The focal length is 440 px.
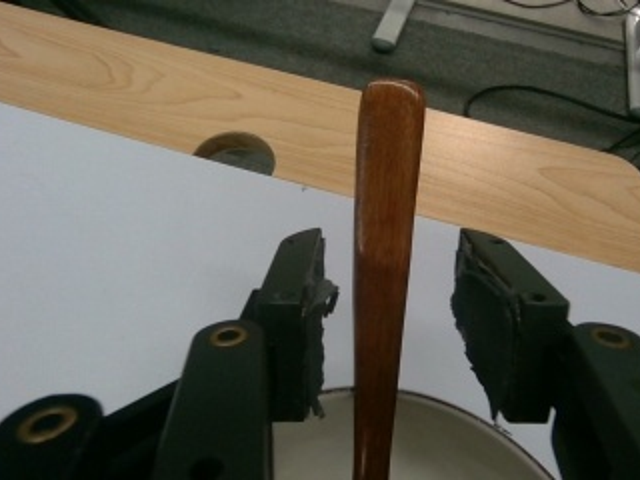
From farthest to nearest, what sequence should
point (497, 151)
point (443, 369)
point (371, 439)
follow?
point (497, 151) → point (443, 369) → point (371, 439)

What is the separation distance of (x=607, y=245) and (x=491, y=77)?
1171 mm

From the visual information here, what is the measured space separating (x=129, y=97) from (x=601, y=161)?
310 mm

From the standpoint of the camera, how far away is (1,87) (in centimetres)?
29.8

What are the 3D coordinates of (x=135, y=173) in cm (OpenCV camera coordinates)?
(-9.6, -3.5, 23.5)

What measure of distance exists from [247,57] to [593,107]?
1017mm

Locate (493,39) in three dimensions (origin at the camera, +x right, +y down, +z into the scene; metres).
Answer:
(0.548, -0.636, 1.330)

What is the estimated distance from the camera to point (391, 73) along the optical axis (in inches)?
49.45

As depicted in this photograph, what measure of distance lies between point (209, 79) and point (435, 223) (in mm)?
188

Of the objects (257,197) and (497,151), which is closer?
(257,197)

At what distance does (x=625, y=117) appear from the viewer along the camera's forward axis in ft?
3.831

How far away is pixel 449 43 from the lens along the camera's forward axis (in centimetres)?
131.9

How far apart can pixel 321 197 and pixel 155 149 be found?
9.5 cm

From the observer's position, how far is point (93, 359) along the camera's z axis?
187 millimetres

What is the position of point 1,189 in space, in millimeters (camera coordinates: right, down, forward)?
(-160, -26, 230)

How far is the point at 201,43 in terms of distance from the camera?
1328 mm

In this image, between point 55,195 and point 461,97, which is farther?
point 461,97

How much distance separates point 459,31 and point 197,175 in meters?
1.376

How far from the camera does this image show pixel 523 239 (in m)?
0.239

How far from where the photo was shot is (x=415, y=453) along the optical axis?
0.385ft

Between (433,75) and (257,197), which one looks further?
(433,75)

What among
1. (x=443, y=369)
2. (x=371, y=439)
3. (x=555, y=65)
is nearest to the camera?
(x=371, y=439)

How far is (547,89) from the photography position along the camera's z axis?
1.221 meters
